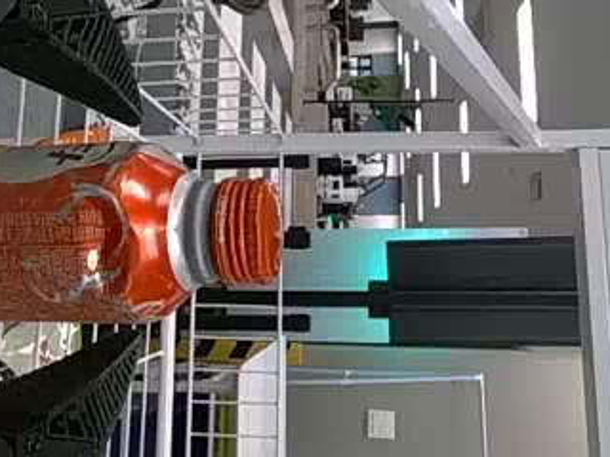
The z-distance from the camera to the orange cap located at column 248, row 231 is 5 in.
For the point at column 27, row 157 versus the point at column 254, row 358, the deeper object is the point at column 254, row 358.
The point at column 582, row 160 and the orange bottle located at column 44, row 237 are 15 in apart.
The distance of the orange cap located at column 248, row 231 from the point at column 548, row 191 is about 160 in.
